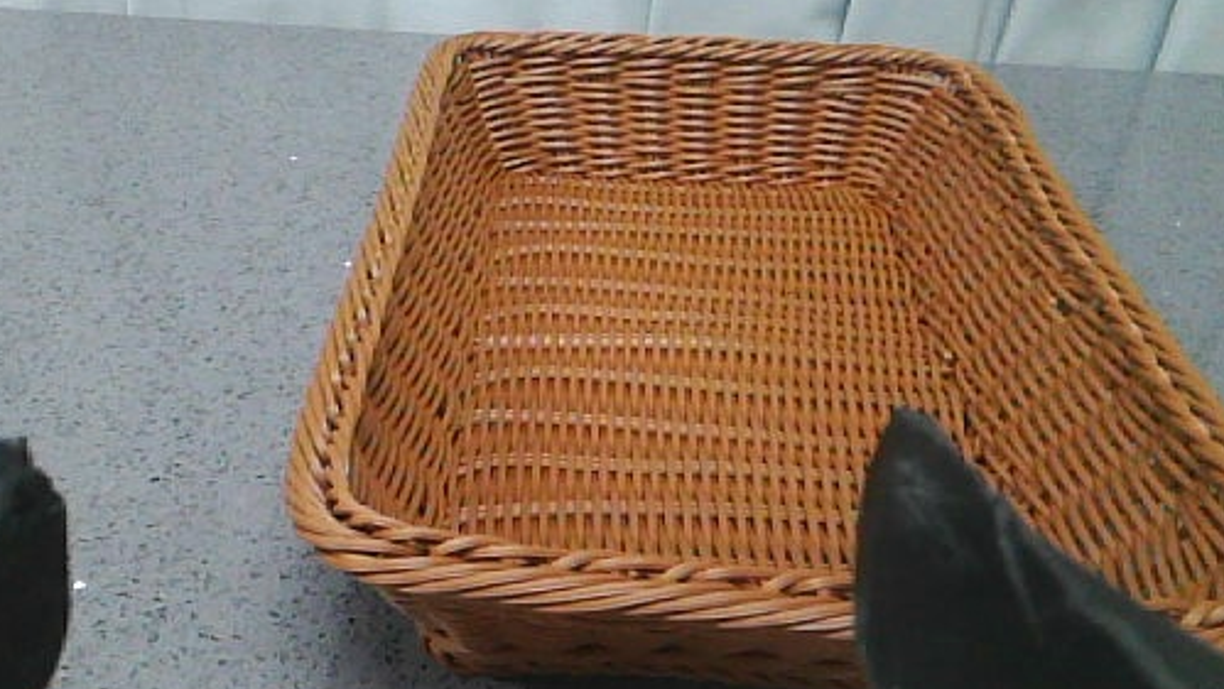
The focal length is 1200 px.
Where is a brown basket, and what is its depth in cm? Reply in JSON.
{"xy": [739, 351], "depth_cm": 44.0}
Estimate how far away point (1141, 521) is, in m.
0.326
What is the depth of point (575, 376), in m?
0.423
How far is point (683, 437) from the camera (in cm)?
39.7
